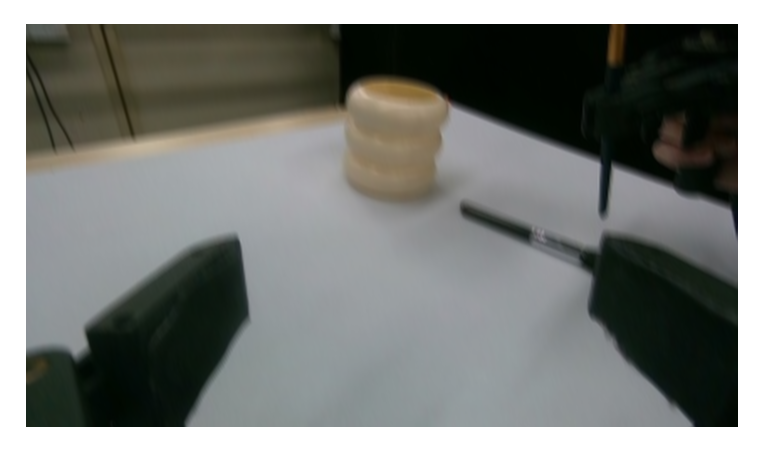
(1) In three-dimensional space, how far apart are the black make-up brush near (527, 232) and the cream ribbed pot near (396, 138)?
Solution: roughly 15.1 cm
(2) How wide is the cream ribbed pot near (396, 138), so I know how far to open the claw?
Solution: Approximately 9.8 cm.
